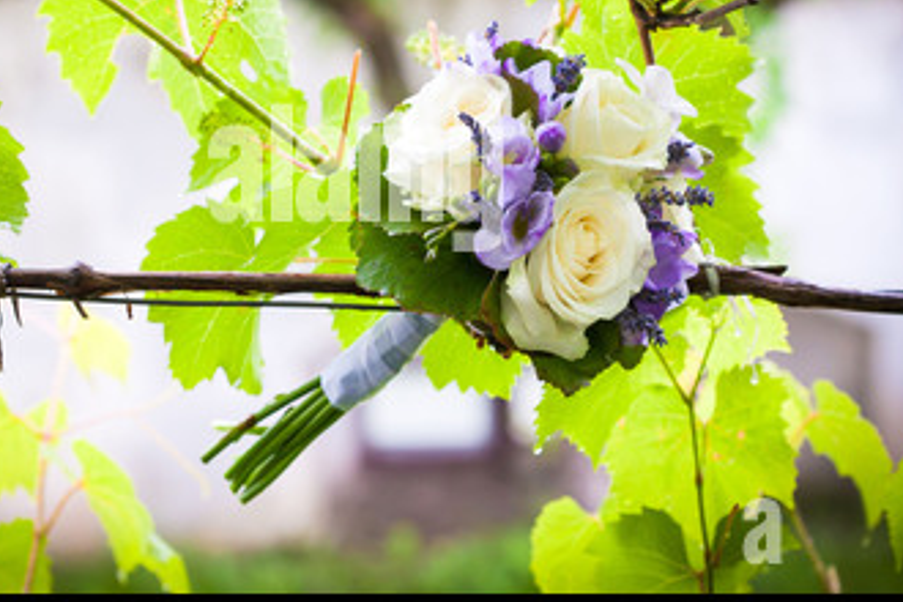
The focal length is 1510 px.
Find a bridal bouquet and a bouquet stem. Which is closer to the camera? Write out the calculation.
Bridal bouquet: pixel (515, 223), depth ≈ 64.2 cm
Bouquet stem: pixel (321, 403), depth ≈ 74.9 cm
Comparison: 64.2 < 74.9
Closer to the camera: bridal bouquet
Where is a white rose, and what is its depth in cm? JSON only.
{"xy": [578, 266], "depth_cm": 64.0}
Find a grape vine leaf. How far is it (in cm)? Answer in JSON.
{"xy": [176, 15], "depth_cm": 82.8}
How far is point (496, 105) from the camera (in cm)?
65.1
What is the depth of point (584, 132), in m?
0.652
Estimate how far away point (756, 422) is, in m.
0.855
